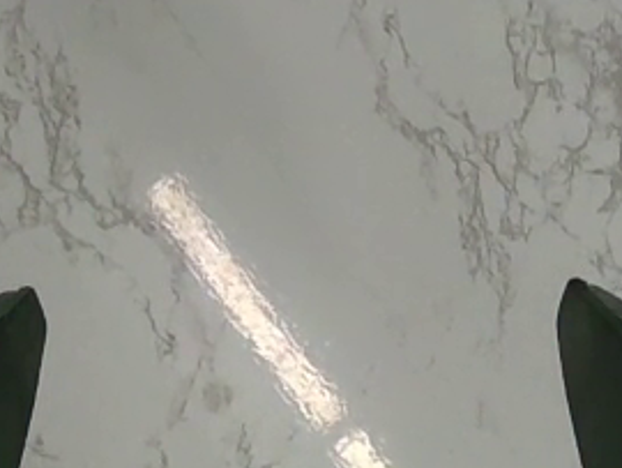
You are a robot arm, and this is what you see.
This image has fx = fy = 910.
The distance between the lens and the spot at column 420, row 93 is 16.3 in.
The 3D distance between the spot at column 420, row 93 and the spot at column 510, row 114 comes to 2.0 in.
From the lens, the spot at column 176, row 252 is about 14.5 in away.
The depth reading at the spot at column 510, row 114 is 17.0 in.
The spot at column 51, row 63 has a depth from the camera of 13.7 in.
